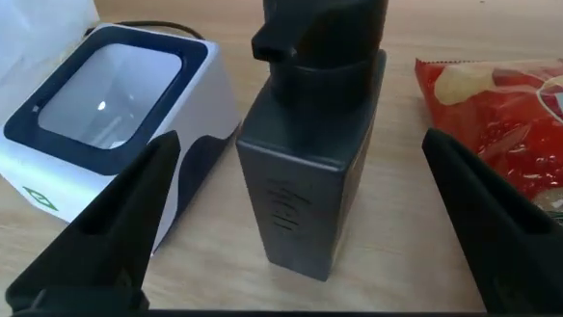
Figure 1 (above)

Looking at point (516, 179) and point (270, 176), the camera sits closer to point (270, 176).
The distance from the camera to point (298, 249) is 13.2cm.
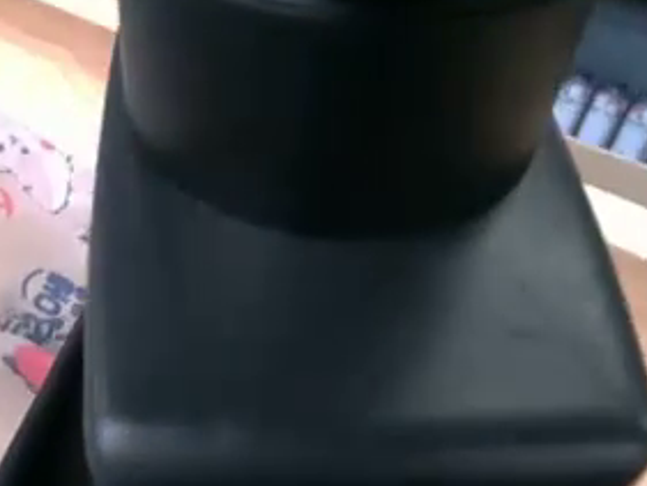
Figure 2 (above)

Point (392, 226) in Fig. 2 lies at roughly 6.6cm from the camera.
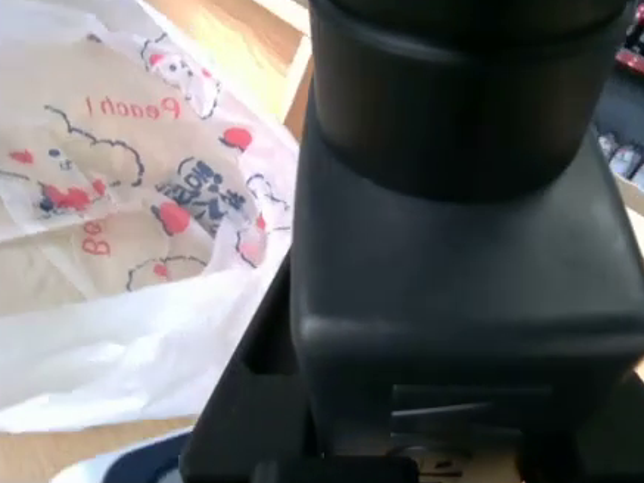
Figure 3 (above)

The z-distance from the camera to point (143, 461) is 16.0cm.
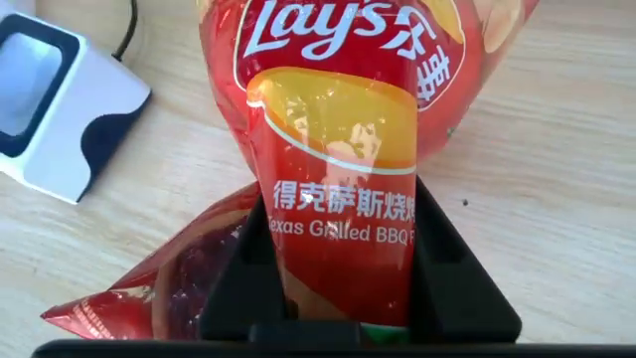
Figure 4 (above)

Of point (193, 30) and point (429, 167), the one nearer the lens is point (429, 167).
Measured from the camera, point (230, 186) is 22.6cm away.
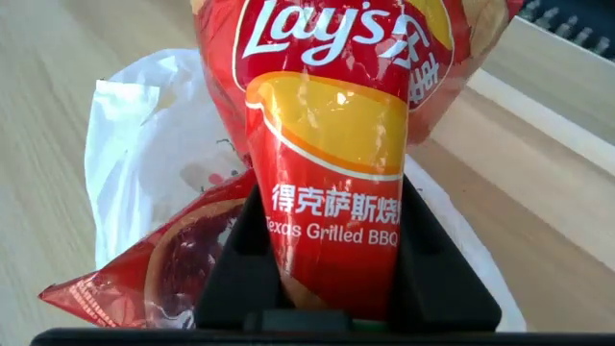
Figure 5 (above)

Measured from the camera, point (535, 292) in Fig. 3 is 5.6cm away.
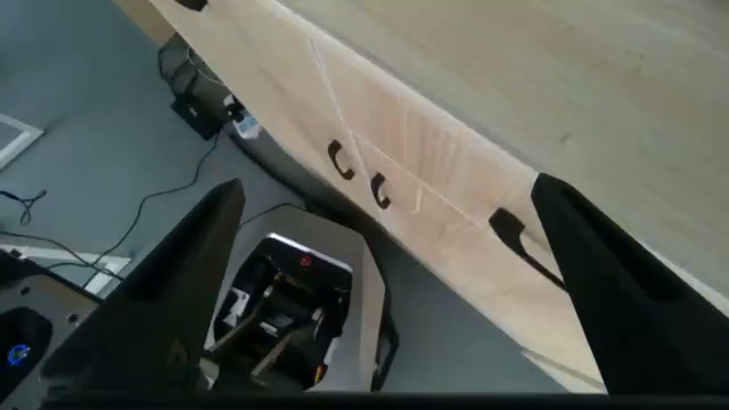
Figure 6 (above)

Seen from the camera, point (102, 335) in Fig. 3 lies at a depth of 22.7cm.
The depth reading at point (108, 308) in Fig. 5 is 8.6cm.
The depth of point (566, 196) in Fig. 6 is 10.6cm.
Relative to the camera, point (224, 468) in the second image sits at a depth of 5.5cm.
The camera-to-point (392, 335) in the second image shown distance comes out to 6.1cm.
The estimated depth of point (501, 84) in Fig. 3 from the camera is 5.0cm.
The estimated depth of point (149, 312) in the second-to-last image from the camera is 8.2cm.
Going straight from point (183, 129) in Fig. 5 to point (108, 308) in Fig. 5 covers 15.5cm.
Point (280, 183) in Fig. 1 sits 9.5cm from the camera.
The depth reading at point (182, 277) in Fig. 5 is 8.6cm.
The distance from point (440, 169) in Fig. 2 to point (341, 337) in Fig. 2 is 1.6cm.
